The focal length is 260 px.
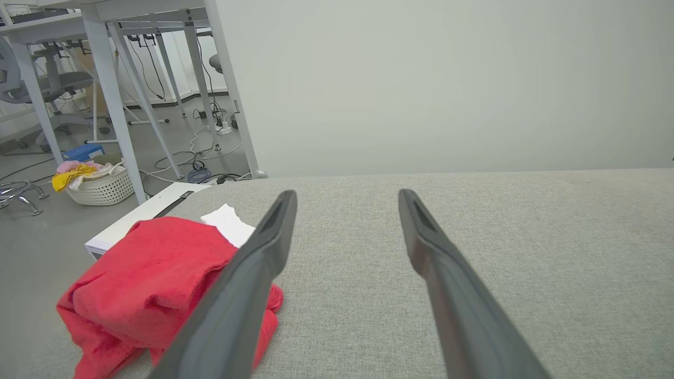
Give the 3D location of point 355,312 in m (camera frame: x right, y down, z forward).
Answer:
(0.019, 0.125, 0.242)

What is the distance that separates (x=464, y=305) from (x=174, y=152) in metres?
1.937

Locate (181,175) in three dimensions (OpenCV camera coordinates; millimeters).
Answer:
(-800, -29, 1320)

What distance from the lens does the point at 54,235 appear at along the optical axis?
3.351 feet

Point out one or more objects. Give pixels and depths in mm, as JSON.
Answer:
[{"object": "garment", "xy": [148, 285], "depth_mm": 173}]

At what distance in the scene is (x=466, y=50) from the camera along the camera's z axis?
0.543 meters

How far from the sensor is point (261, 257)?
0.072 metres

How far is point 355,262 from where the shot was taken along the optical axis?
0.290 m

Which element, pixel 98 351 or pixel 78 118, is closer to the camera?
pixel 98 351

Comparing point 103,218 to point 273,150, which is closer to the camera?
point 273,150

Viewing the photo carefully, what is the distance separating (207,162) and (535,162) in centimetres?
153.4

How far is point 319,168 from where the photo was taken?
75.1 cm

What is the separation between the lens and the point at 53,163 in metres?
1.706

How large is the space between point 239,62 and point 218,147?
3.770ft

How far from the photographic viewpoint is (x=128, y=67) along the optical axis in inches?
42.43

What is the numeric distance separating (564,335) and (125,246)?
0.398 meters

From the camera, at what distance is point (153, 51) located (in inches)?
86.44

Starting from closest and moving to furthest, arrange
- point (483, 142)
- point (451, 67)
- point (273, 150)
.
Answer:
point (451, 67), point (483, 142), point (273, 150)
